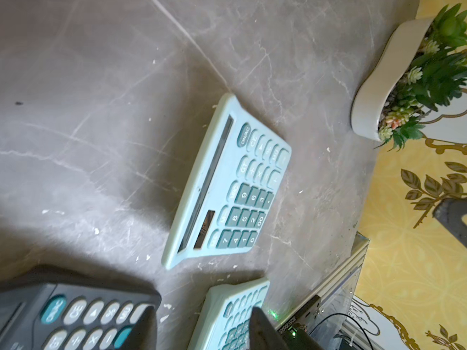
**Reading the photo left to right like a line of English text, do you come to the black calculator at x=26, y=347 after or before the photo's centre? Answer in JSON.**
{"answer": "before"}

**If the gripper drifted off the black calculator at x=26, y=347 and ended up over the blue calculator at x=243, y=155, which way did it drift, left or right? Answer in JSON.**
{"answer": "right"}

